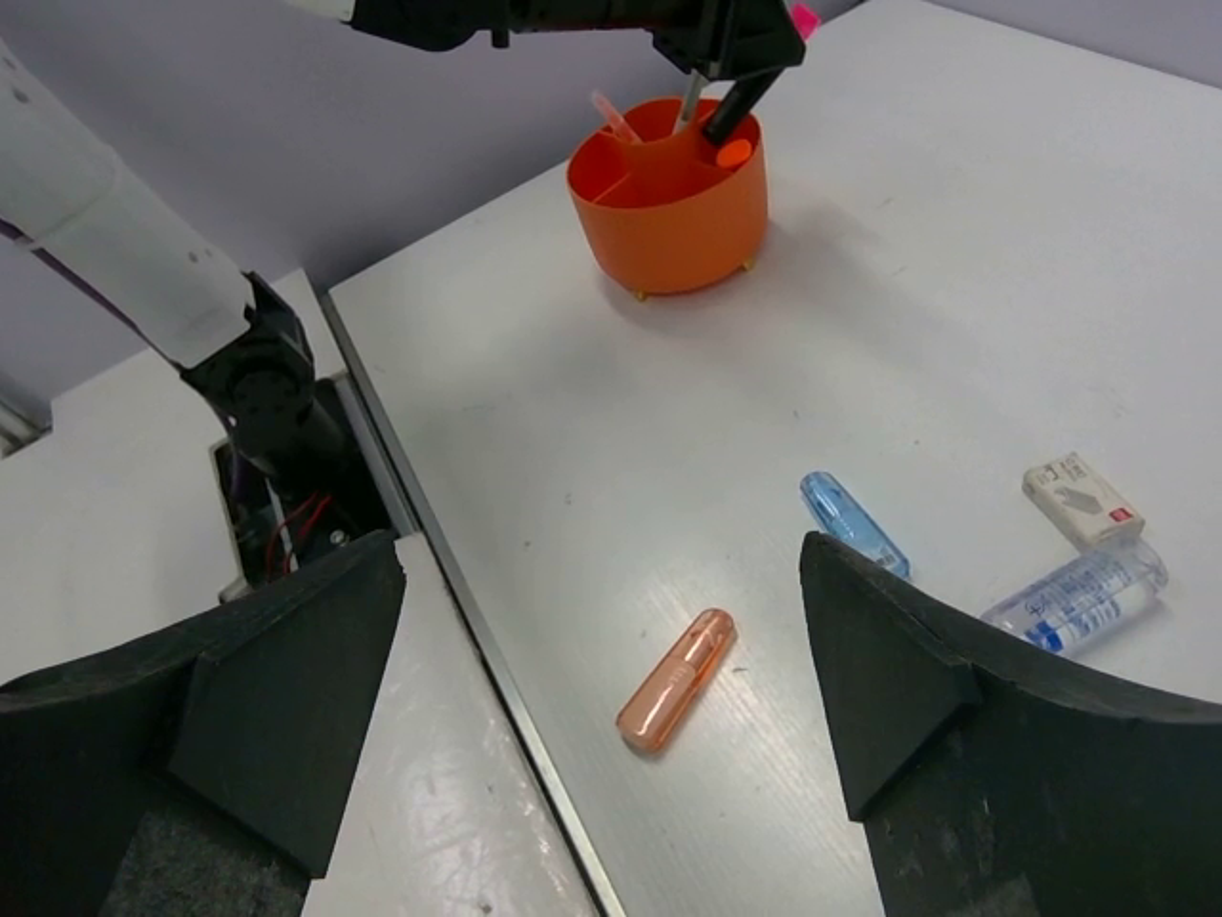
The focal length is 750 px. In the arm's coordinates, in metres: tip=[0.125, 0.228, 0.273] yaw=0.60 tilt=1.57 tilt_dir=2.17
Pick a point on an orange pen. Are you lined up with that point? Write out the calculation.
Orange pen: pixel (646, 721)
Spot straight below the gripper: (763, 849)
Offset right in the image ≈ -0.051 m
Offset up in the image ≈ 0.058 m
Image right, in the arm's axes = (cos(yaw), sin(yaw)) = (cos(0.60), sin(0.60)) = (0.825, 0.565)
Image up, in the arm's axes = (-sin(yaw), cos(yaw)) = (-0.565, 0.825)
Move = offset right × image right + offset up × image up = -0.051 × (0.825, 0.565) + 0.058 × (-0.565, 0.825) = (-0.075, 0.019) m
Target = tip + move = (0.125, 0.228) + (-0.075, 0.019) = (0.050, 0.247) m
Length of the move = √((-0.075)² + 0.019²) = 0.077 m
Lined up (within 0.02 m)? 0.077 ≥ 0.02, so no
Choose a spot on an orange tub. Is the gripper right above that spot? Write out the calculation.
Orange tub: pixel (673, 220)
Spot straight below the gripper: (763, 849)
Offset right in the image ≈ -0.010 m
Offset up in the image ≈ 0.377 m
Image right, in the arm's axes = (cos(yaw), sin(yaw)) = (cos(0.60), sin(0.60)) = (0.825, 0.565)
Image up, in the arm's axes = (-sin(yaw), cos(yaw)) = (-0.565, 0.825)
Move = offset right × image right + offset up × image up = -0.010 × (0.825, 0.565) + 0.377 × (-0.565, 0.825) = (-0.221, 0.305) m
Target = tip + move = (0.125, 0.228) + (-0.221, 0.305) = (-0.096, 0.533) m
Length of the move = √((-0.221)² + 0.305²) = 0.377 m
Lined up (within 0.02 m)? 0.377 ≥ 0.02, so no
